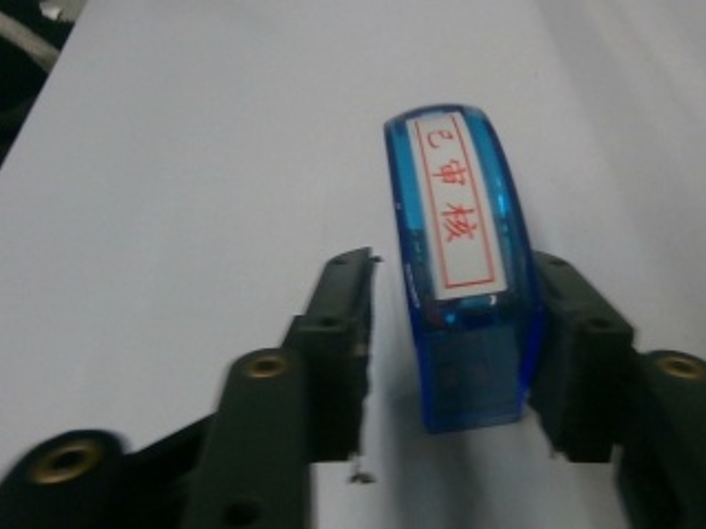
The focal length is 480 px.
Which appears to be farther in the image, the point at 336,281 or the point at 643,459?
the point at 336,281

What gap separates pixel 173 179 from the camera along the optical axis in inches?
6.82

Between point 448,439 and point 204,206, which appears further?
point 204,206

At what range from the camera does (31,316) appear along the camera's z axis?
0.15 metres

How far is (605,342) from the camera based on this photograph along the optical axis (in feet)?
0.22

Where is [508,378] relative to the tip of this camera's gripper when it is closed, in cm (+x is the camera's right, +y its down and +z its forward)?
(0.5, 0.9, -3.8)

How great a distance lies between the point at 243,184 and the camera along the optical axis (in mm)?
165

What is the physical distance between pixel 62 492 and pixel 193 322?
0.09 meters

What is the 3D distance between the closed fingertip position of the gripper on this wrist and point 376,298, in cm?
2.4

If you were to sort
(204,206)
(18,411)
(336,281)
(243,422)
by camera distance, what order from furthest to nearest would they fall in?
1. (204,206)
2. (18,411)
3. (336,281)
4. (243,422)

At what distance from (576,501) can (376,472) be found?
0.04m

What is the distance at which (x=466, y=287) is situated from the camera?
0.07 meters

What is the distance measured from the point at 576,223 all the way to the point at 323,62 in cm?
12.0

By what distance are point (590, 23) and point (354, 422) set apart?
0.595 feet

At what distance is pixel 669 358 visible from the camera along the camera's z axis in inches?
2.62

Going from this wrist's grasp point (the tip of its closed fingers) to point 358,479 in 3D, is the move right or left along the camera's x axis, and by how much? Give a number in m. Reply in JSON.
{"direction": "left", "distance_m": 0.018}

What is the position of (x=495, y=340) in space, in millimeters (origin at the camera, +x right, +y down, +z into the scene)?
(22, 12, 72)

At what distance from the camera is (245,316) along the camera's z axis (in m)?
0.14

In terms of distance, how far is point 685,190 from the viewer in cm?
13.0

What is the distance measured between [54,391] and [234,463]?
4.25 inches

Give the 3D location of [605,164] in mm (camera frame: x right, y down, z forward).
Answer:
(78, -31, 141)

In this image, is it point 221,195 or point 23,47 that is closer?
point 221,195

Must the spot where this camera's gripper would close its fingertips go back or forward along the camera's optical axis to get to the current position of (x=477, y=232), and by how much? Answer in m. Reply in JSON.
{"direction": "back", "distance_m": 0.042}

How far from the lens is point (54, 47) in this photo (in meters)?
0.32

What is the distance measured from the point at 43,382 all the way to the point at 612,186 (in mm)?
171

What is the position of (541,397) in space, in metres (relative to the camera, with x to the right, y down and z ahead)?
(0.032, 0.023, 0.079)

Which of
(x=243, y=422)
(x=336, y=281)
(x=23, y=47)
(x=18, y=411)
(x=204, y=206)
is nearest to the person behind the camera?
(x=243, y=422)
